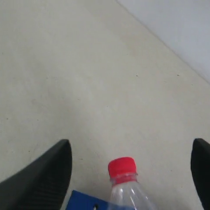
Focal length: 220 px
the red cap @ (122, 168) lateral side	left
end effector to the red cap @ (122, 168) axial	0.098 m
